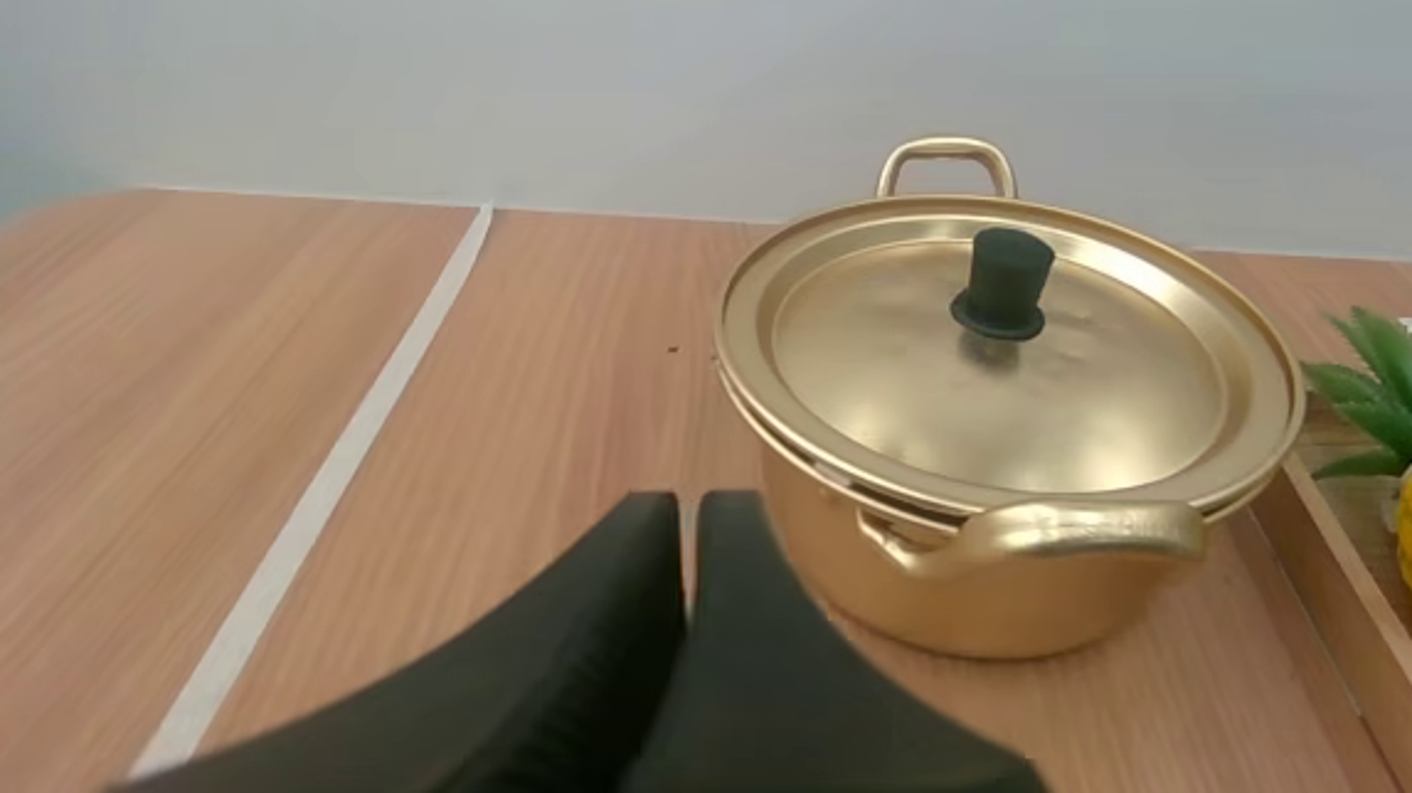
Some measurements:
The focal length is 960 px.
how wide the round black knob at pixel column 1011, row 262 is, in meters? Just about 0.021 m.
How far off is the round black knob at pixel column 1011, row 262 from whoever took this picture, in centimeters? The round black knob at pixel column 1011, row 262 sits about 26.9 cm away.
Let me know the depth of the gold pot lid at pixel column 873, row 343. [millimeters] It's roughly 276 mm from the lens.
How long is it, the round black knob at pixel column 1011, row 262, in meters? 0.031 m or so.
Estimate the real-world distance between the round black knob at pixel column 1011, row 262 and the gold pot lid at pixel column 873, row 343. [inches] I'd say 1.8 in.
